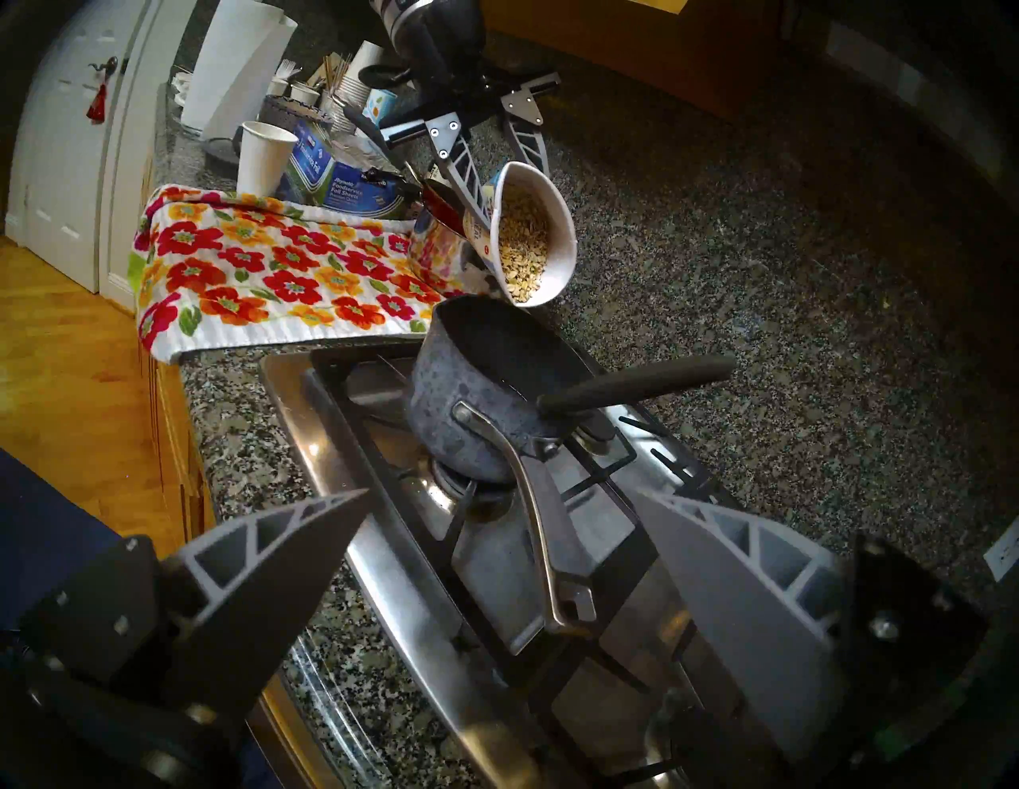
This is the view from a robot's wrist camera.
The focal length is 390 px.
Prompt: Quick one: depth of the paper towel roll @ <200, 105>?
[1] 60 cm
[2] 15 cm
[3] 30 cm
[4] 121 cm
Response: [1]

